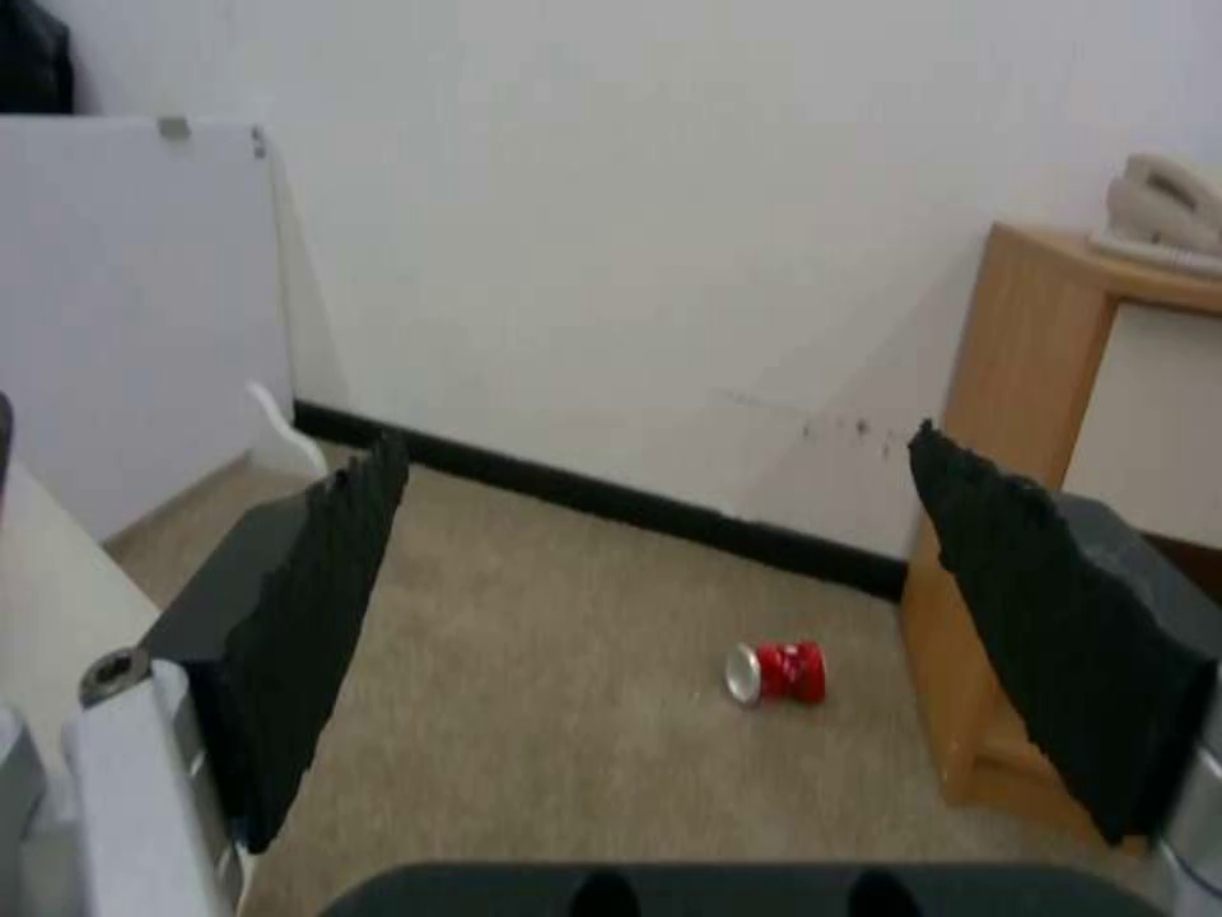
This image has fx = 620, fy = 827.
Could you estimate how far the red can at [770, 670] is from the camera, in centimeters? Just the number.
75.4

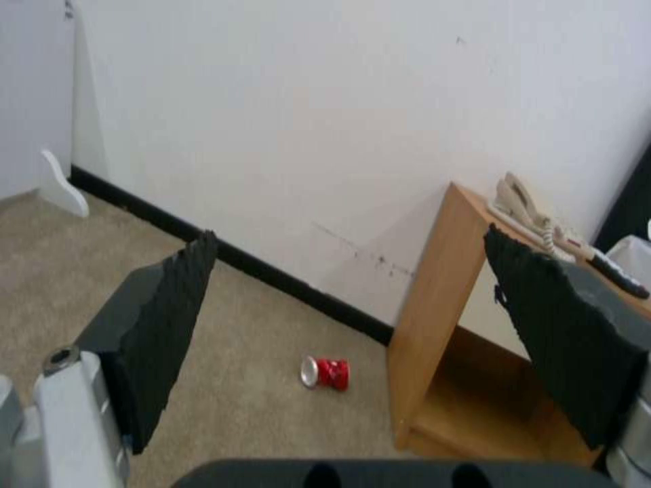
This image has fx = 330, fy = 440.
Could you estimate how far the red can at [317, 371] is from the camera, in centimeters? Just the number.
79.7

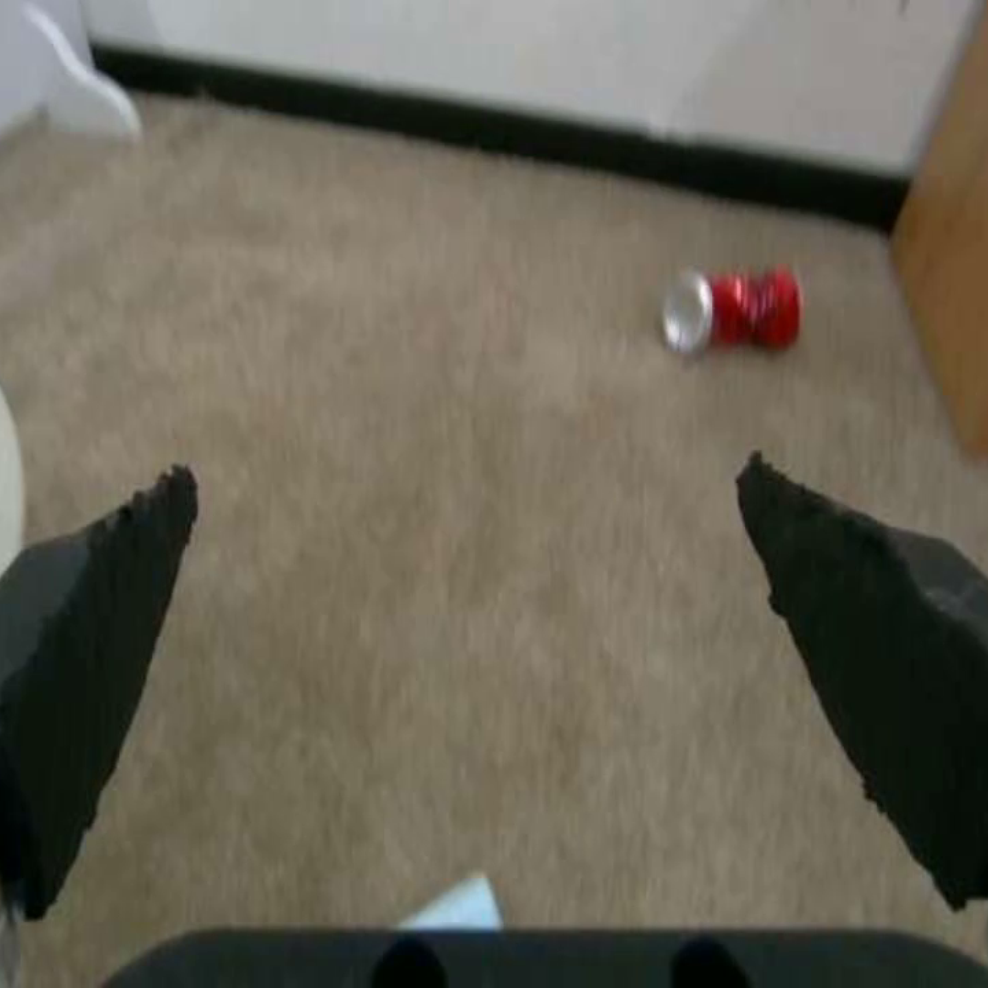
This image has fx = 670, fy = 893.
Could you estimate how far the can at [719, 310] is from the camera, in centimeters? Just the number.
61.1

